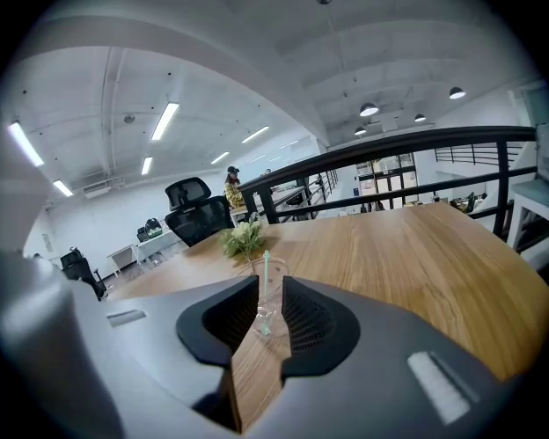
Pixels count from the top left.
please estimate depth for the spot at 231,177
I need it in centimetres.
223.8
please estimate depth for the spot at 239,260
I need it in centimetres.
42.2
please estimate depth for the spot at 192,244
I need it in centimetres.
101.1
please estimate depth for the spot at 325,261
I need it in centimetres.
29.6
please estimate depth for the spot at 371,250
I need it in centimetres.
26.9
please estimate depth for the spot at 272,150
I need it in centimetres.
502.6
